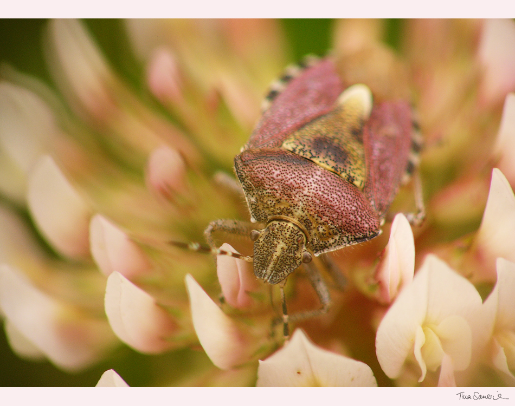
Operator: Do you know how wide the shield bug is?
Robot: ~0.7 cm.
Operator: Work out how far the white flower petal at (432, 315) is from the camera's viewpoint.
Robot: ~2.2 cm.
